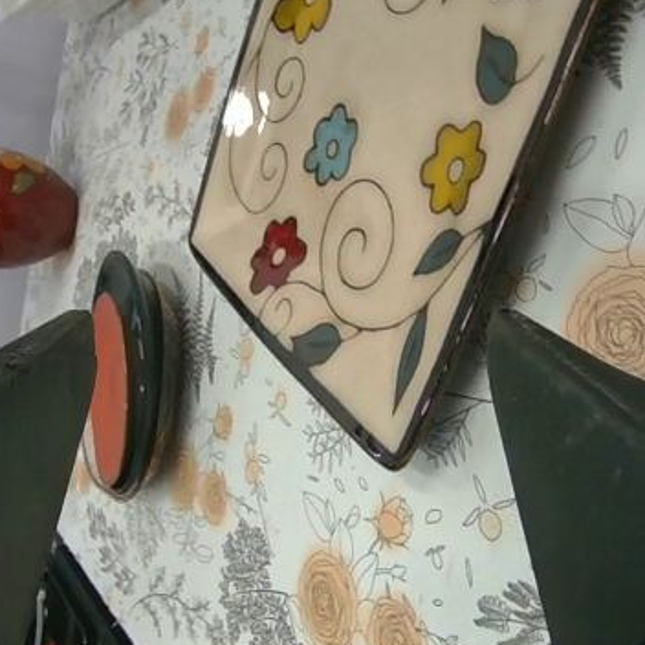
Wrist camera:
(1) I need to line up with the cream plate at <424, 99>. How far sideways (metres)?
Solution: I need to move sideways to line up with the cream plate at <424, 99>, and the move is 0.048 metres right.
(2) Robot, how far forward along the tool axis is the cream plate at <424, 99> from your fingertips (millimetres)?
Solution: Ignoring sideways offset, the cream plate at <424, 99> is ahead of the fingertips along the gripper's pointing direction by 131 millimetres.
